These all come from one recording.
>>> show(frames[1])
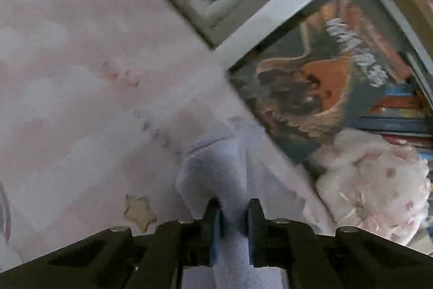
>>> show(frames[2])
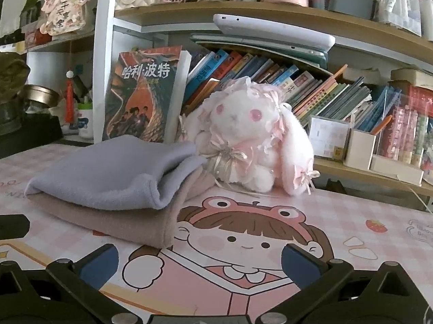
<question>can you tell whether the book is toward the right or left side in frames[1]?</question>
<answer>right</answer>
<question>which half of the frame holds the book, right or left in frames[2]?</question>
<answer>left</answer>
